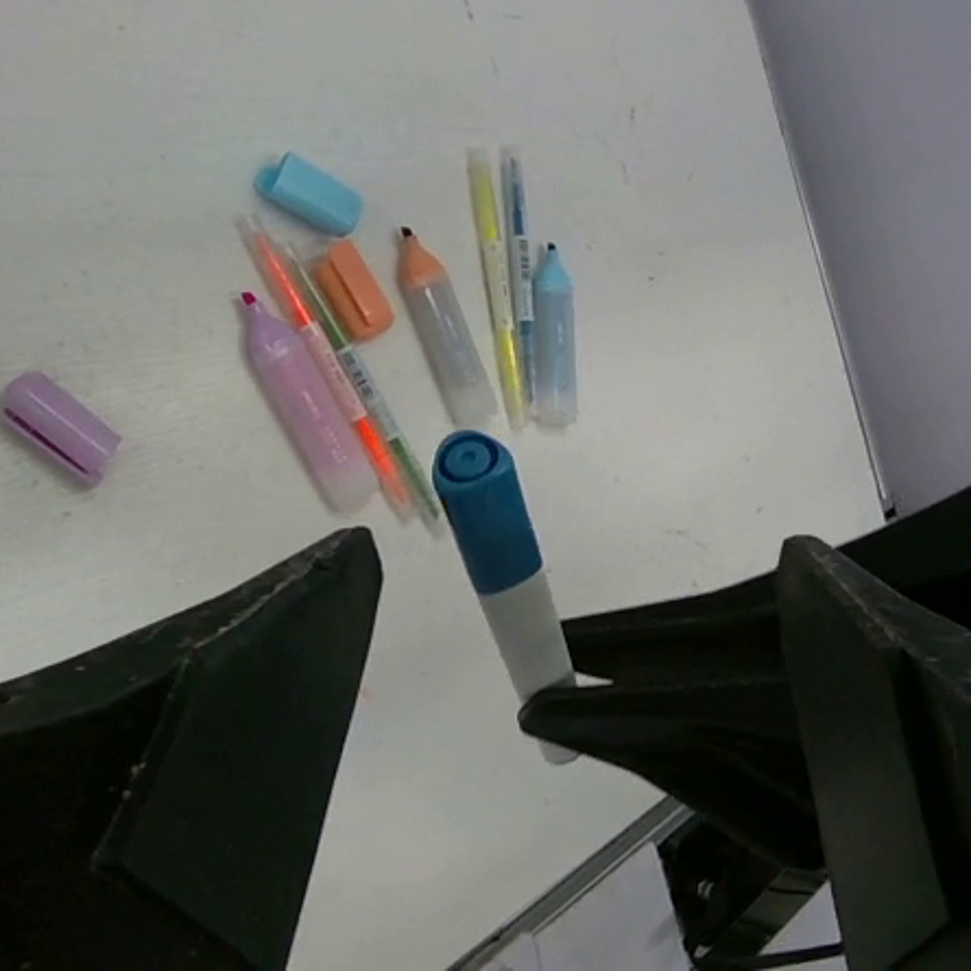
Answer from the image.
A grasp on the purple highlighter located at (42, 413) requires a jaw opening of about 21mm.
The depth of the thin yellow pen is 468mm.
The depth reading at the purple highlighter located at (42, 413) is 305mm.
